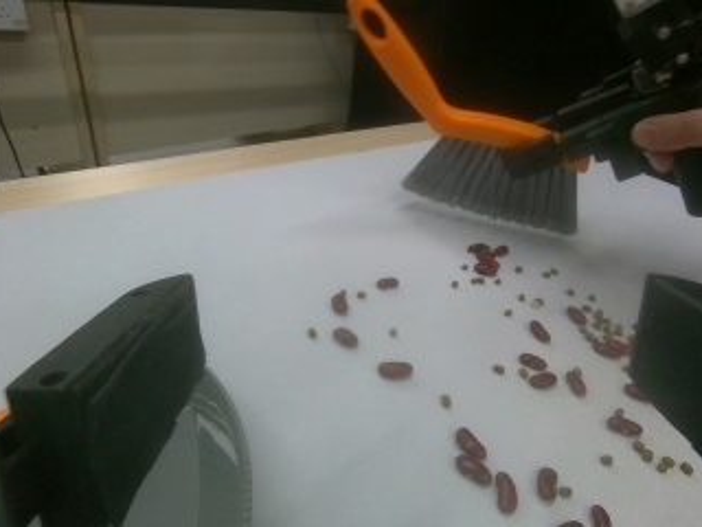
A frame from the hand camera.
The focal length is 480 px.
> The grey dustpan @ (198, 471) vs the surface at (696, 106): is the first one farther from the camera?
Nope.
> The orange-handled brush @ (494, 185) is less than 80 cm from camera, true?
Yep.
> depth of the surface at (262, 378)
23.5 cm.
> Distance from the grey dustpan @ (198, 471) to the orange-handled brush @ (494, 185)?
31.3 cm.
